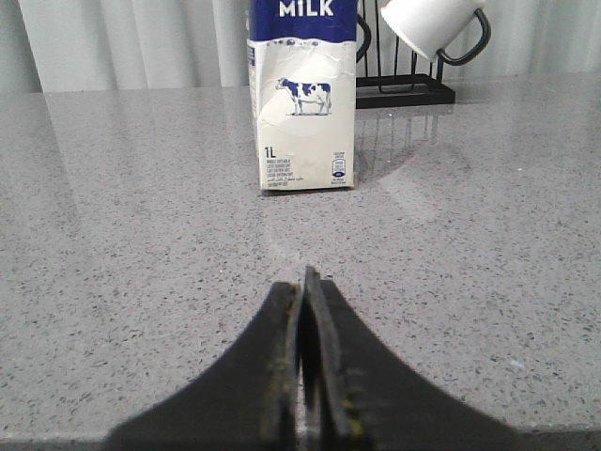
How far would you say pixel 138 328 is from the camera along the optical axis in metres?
0.227

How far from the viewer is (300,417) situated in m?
0.154

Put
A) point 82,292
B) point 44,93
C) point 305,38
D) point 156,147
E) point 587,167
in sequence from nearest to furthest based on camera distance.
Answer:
point 82,292, point 305,38, point 587,167, point 156,147, point 44,93

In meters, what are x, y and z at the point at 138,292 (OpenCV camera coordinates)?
(-0.089, 0.048, 0.253)

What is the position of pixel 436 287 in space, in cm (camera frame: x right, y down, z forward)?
(7.2, 4.4, 24.6)

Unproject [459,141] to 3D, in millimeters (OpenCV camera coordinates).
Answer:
(157, -63, 458)

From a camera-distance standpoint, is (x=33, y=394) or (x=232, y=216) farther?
(x=232, y=216)

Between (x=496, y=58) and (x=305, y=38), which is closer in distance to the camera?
(x=305, y=38)

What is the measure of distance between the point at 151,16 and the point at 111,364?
626 mm

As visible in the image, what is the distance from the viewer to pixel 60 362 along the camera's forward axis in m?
0.209

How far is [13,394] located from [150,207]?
0.175m

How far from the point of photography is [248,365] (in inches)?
3.02

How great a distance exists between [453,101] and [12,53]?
0.668 meters

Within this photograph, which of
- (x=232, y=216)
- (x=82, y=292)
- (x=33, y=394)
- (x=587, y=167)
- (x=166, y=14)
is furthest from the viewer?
(x=166, y=14)

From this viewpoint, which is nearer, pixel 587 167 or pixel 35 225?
pixel 35 225

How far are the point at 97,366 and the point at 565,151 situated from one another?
0.409 meters

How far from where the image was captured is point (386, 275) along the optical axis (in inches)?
10.13

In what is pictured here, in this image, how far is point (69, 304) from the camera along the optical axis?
0.809 ft

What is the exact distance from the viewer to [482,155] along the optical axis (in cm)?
41.8

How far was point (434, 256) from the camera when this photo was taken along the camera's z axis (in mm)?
273

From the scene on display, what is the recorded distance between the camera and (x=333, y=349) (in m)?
0.082

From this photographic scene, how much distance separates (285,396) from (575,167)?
0.392 metres

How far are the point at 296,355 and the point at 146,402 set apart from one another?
12.3 cm
